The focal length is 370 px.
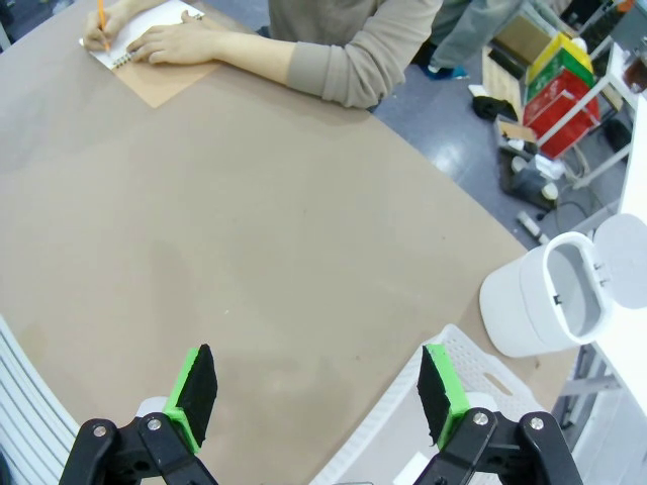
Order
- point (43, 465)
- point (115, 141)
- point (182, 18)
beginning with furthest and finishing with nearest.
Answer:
point (182, 18) → point (115, 141) → point (43, 465)

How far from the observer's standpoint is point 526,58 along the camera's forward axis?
207.1cm

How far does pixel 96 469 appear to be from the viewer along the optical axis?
68mm

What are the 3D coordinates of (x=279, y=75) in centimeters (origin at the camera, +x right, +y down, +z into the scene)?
(-6.6, -26.3, 50.2)

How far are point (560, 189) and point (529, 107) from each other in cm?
53.3

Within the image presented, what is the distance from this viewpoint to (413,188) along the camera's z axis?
516mm

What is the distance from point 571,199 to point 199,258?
2.153 m

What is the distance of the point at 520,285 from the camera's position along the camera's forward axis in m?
0.387

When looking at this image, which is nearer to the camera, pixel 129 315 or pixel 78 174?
pixel 129 315

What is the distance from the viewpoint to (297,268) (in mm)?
442

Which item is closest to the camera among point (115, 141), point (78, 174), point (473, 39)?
point (78, 174)

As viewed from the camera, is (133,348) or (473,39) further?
(473,39)

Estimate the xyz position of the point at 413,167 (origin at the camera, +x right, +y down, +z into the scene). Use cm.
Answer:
(13.5, -12.6, 52.9)

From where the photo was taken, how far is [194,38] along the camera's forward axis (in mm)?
485

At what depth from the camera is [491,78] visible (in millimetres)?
2008

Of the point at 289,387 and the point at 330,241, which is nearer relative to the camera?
the point at 289,387

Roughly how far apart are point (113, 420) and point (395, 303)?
369 mm

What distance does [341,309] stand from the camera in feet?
1.427

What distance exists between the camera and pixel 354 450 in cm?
33.6

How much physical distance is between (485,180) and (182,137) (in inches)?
64.00

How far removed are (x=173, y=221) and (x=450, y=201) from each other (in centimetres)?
38.8

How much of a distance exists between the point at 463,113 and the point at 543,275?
5.832 ft

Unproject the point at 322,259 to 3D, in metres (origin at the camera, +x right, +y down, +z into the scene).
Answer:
(-0.001, 0.009, 0.452)
